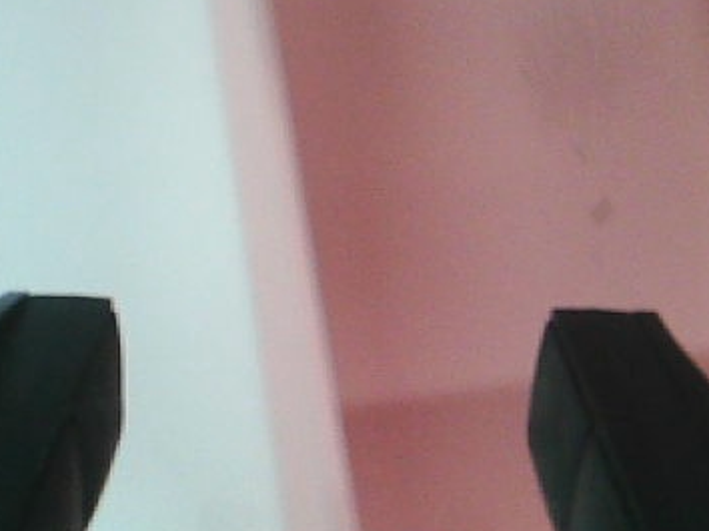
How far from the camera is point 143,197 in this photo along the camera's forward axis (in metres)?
0.31

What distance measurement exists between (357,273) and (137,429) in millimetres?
82

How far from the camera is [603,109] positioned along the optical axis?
1.102 ft

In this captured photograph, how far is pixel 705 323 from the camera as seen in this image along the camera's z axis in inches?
13.27

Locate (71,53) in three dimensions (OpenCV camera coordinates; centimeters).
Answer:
(-9.0, -6.7, 30.7)

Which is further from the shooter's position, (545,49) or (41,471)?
(545,49)

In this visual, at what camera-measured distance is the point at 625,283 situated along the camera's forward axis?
330mm

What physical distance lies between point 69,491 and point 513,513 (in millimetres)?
242

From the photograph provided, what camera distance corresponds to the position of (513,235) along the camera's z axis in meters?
0.33

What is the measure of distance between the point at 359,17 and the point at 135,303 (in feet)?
0.39

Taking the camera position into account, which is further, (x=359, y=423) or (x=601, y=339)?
(x=359, y=423)

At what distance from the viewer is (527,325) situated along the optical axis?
0.32 meters

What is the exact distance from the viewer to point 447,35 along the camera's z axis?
0.33 m

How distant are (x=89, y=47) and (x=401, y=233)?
11.7cm

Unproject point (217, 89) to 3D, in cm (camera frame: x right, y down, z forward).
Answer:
(-4.4, -5.7, 31.4)

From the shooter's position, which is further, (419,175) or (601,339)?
(419,175)

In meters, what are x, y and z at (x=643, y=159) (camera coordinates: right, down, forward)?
(0.098, -0.036, 0.337)

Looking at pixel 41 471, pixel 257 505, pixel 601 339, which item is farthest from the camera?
pixel 257 505

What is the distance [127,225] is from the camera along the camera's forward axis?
0.31m

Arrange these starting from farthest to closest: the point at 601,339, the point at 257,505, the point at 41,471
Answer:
1. the point at 257,505
2. the point at 601,339
3. the point at 41,471

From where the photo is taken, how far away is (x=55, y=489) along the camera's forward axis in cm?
8.8

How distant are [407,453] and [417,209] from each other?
7.6 cm

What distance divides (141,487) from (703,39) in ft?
0.78
